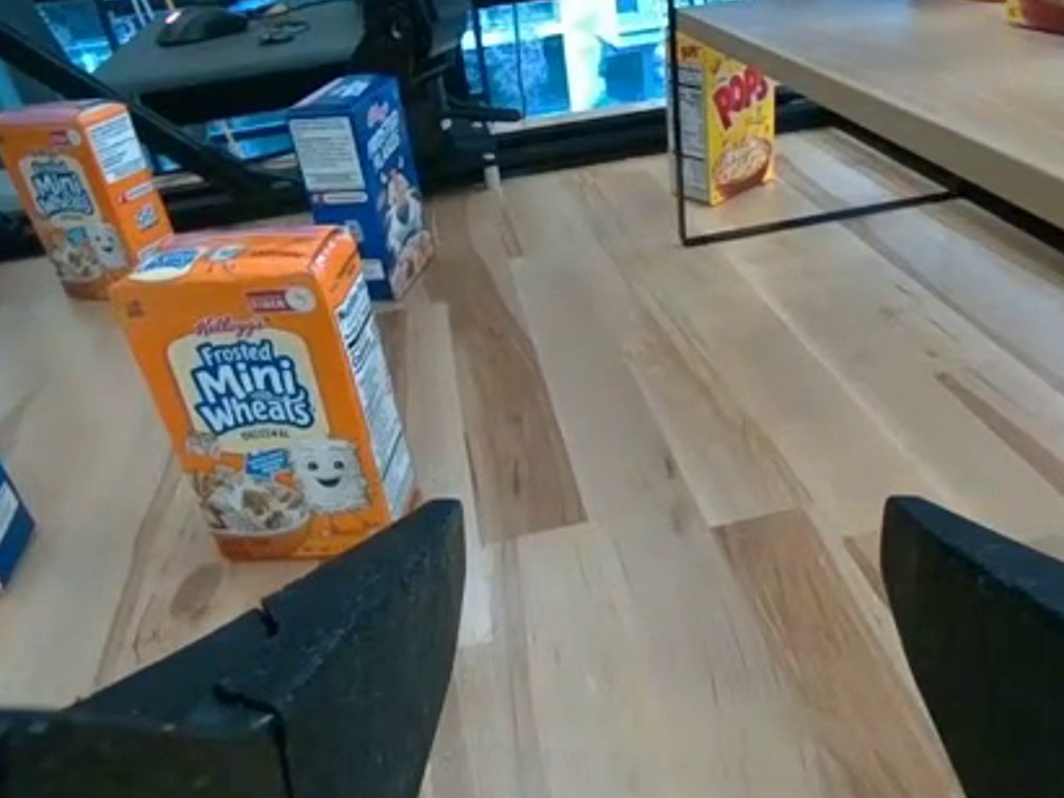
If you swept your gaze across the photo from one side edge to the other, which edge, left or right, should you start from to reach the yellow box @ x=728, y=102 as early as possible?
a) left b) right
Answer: b)
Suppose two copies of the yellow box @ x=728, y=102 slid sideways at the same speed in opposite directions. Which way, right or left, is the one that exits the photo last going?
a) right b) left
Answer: b)
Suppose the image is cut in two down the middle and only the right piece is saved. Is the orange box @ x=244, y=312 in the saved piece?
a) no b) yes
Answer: a)
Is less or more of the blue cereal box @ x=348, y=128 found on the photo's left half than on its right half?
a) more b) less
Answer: a)
